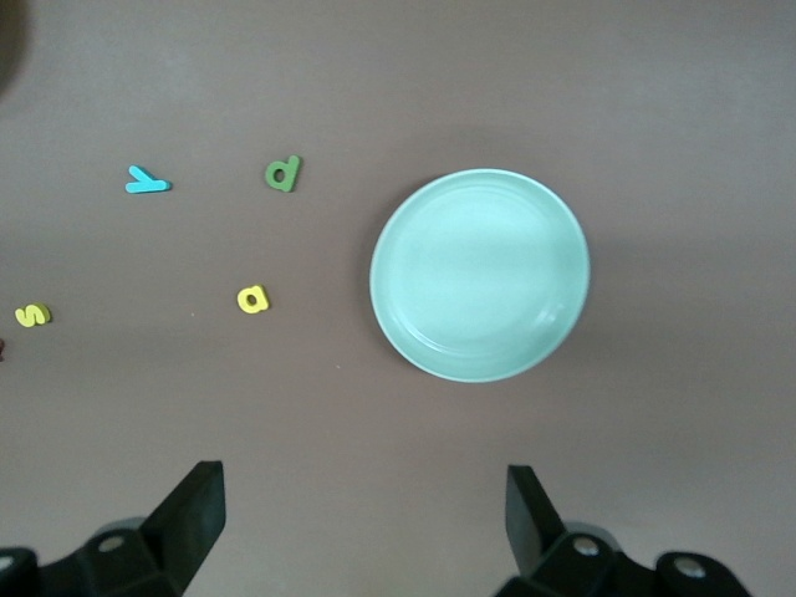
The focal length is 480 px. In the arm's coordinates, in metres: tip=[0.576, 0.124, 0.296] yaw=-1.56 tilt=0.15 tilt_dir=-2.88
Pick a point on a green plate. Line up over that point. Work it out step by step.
Green plate: at (479, 268)
Going straight down, the gripper lands at: (373, 286)
Offset right in the picture: about 0.099 m
Offset up in the picture: about 0.011 m
Picture right, in the arm's axes = (cos(yaw), sin(yaw)) = (cos(-1.56), sin(-1.56)) = (0.011, -1.000)
Picture up, in the arm's axes = (-sin(yaw), cos(yaw)) = (1.000, 0.011)
Move = offset right * picture right + offset up * picture up = 0.099 * (0.011, -1.000) + 0.011 * (1.000, 0.011) = (0.012, -0.099) m
Target = tip + move = (0.576, 0.124) + (0.012, -0.099) = (0.588, 0.025) m
Length of the move = sqrt(0.012^2 + (-0.099)^2) = 0.100 m
Lined up already (within 0.02 m)? 0.100 >= 0.02, so no
